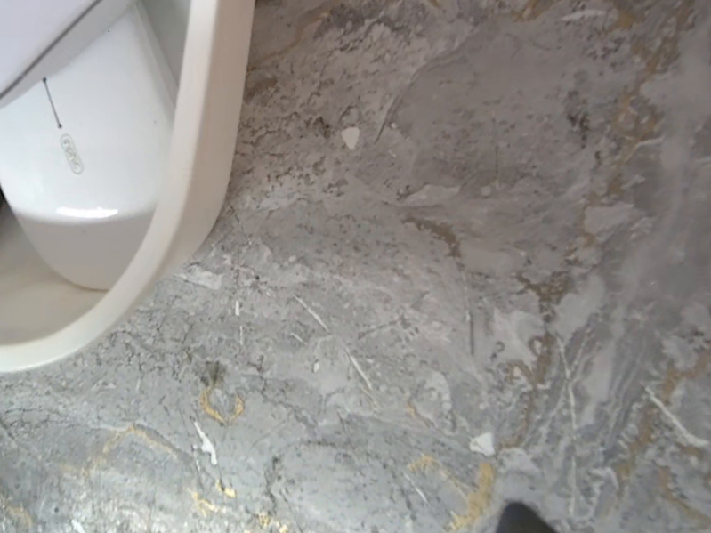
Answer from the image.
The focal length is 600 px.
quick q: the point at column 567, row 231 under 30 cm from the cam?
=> Yes.
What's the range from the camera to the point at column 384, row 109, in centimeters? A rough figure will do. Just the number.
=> 18
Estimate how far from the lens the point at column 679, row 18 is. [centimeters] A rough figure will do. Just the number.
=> 17
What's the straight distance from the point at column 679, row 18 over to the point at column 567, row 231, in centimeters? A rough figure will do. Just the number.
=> 6
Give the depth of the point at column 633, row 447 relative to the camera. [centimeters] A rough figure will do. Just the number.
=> 18
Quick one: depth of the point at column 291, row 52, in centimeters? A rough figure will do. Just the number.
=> 18
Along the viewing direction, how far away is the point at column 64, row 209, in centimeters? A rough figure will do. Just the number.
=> 16
